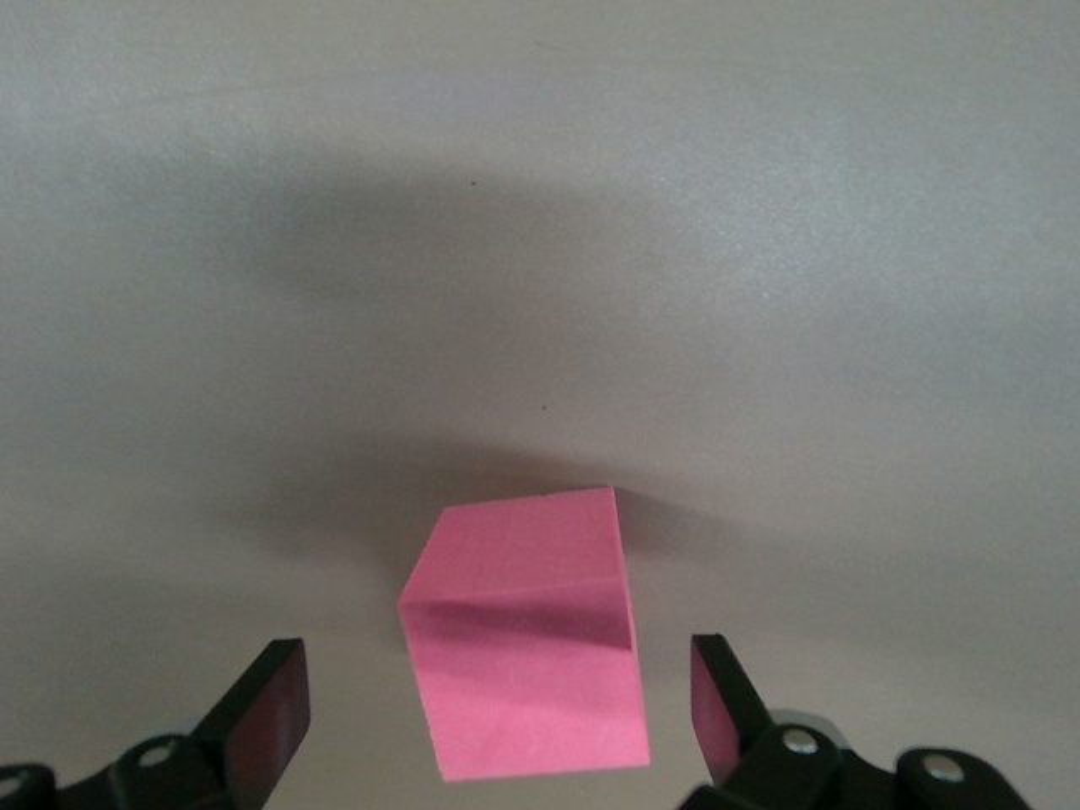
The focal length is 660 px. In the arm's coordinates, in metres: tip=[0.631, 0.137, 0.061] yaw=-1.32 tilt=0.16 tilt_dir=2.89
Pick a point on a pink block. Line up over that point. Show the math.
Pink block: at (515, 598)
Going straight down, the gripper lands at: (501, 645)
Offset right in the picture ≈ 0.003 m
Offset up in the picture ≈ 0.014 m
Picture right, in the arm's axes = (cos(yaw), sin(yaw)) = (cos(-1.32), sin(-1.32)) = (0.248, -0.969)
Picture up, in the arm's axes = (-sin(yaw), cos(yaw)) = (0.969, 0.248)
Move = offset right × picture right + offset up × picture up = 0.003 × (0.248, -0.969) + 0.014 × (0.969, 0.248) = (0.014, 0.001) m
New position = tip + move = (0.631, 0.137) + (0.014, 0.001) = (0.645, 0.138) m
Length of the move = √(0.014² + 0.001²) = 0.014 m
Lined up before moving (within 0.02 m)? 0.014 < 0.02, so yes
